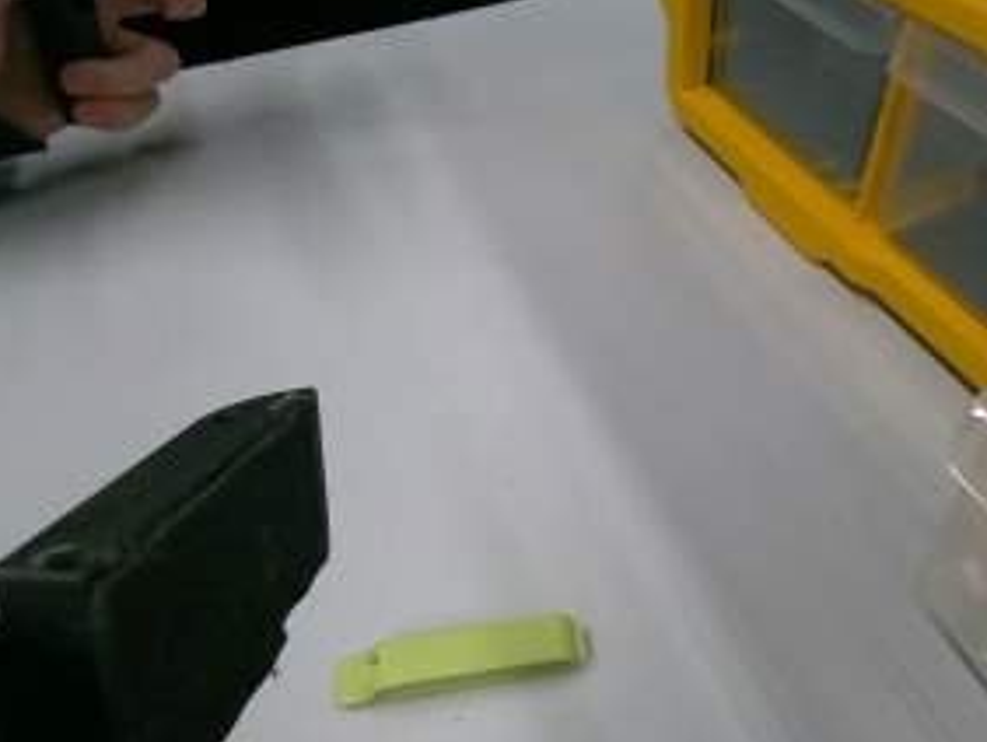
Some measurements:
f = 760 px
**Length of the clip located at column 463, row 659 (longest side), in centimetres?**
The span of the clip located at column 463, row 659 along its longest direction is 7.0 centimetres.

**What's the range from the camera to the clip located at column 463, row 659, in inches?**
The estimated depth of the clip located at column 463, row 659 from the camera is 8.1 inches.

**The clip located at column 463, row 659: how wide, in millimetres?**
Side to side, the width of the clip located at column 463, row 659 is about 15 millimetres.

